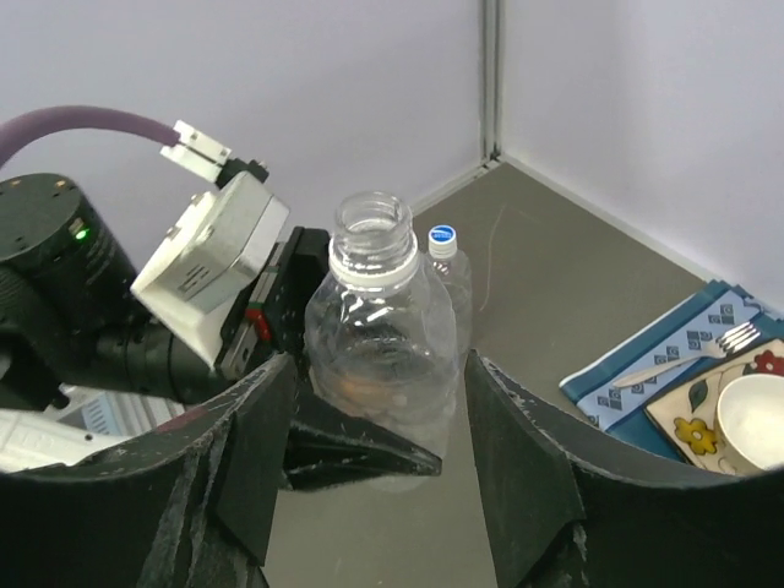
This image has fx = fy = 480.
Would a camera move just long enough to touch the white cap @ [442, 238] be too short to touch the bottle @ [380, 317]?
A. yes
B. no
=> B
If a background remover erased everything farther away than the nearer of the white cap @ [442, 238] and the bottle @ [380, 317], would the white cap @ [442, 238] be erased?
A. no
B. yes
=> B
